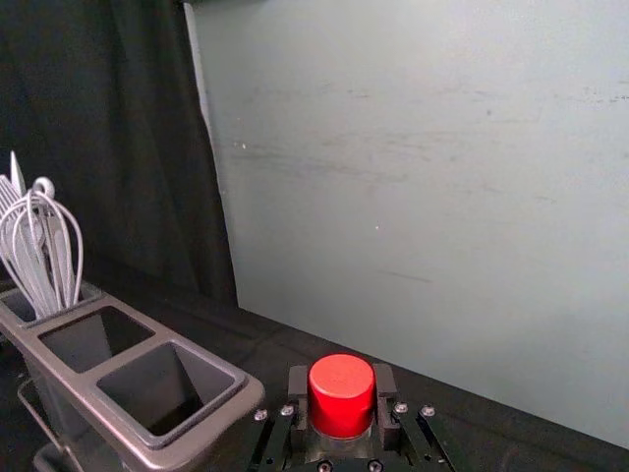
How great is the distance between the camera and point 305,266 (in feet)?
2.897

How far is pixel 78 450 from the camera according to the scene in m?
0.292

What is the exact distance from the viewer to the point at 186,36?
32.32 inches

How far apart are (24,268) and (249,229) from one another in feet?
2.258

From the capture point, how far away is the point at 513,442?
0.335 metres

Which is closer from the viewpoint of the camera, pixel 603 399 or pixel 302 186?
pixel 603 399

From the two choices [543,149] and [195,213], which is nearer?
[543,149]

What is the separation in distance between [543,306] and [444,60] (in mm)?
416

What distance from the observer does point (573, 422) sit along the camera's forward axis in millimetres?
652

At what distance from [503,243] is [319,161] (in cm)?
36.4

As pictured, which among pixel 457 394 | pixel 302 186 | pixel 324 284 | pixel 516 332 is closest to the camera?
pixel 457 394

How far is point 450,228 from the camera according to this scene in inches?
26.00

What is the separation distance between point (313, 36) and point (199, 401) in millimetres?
648

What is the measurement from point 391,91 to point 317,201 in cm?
26.1

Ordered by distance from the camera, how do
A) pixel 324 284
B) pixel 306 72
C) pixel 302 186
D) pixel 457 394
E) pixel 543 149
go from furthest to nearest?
1. pixel 324 284
2. pixel 302 186
3. pixel 306 72
4. pixel 543 149
5. pixel 457 394

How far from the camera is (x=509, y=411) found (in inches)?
14.46

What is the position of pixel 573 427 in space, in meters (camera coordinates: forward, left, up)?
(0.656, -0.444, -0.326)

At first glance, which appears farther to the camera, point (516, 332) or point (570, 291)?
point (516, 332)

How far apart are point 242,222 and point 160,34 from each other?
438mm

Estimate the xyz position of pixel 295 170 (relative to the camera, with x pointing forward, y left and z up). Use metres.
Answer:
(0.806, 0.039, 0.138)

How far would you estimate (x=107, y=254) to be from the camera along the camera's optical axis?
0.869 m

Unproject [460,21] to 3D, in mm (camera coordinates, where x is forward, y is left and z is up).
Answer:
(549, -210, 309)

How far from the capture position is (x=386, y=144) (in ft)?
2.216
